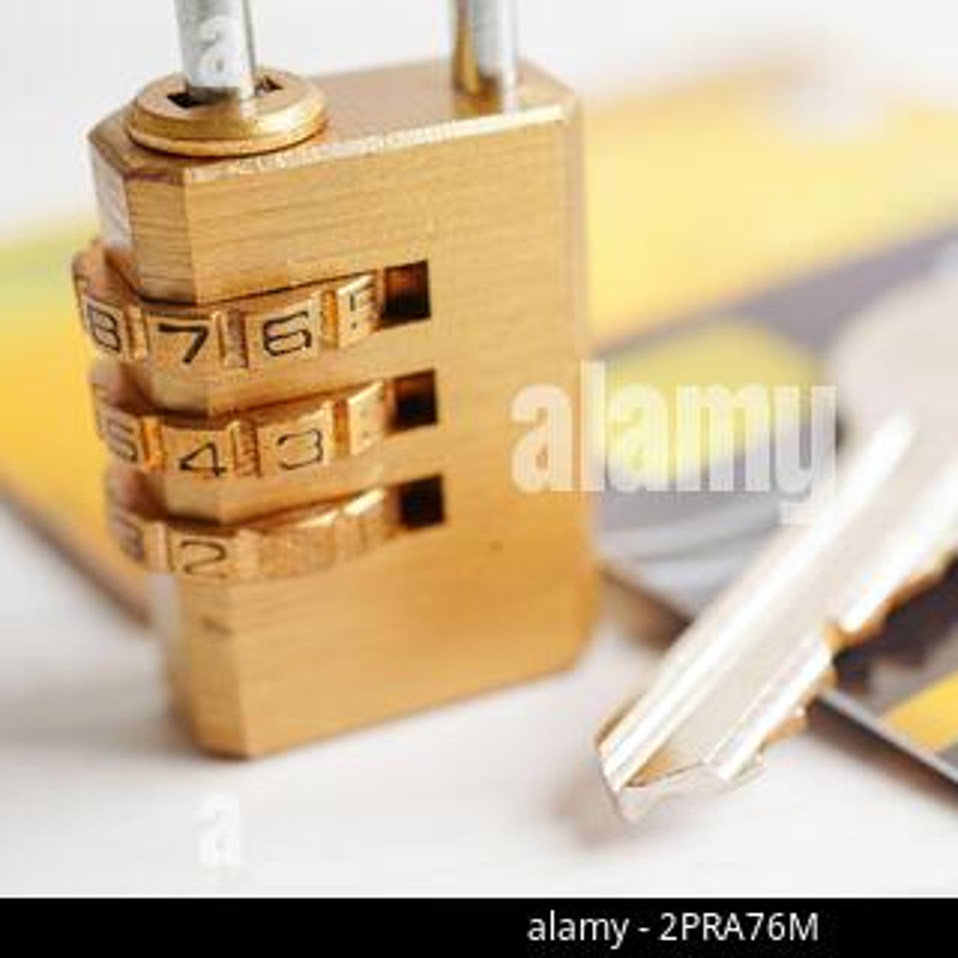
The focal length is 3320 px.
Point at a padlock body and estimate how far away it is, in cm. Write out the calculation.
Pixel: (435, 333)
Opposite edges: (351, 728), (369, 76)
Size in the image = sqrt((369 - 351)^2 + (728 - 76)^2) = 652 px
True size ≈ 3.2 cm
Distance = focal length * true size / size in the image = 3320 * 3.2 / 652 = 16.3 cm
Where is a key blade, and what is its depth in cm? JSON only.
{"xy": [797, 615], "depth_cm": 16.7}
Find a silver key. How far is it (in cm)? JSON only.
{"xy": [941, 480], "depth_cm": 17.7}
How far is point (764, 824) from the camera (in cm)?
16.3
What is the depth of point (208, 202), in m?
0.15
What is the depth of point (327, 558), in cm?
16.2
